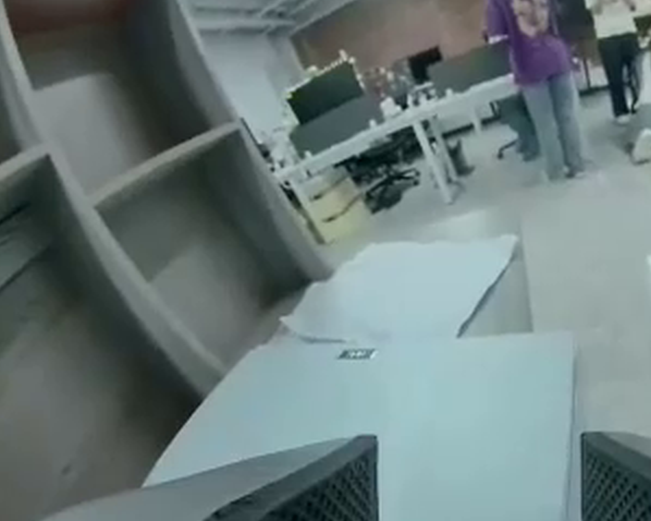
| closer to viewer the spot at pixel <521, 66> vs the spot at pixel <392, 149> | the spot at pixel <521, 66> |
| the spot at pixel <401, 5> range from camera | 3.99 m |
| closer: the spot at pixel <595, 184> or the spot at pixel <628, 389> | the spot at pixel <628, 389> |
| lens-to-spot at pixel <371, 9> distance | 4.20 m |
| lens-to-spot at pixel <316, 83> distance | 2.49 m |
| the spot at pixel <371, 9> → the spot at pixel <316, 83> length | 2.84 m |
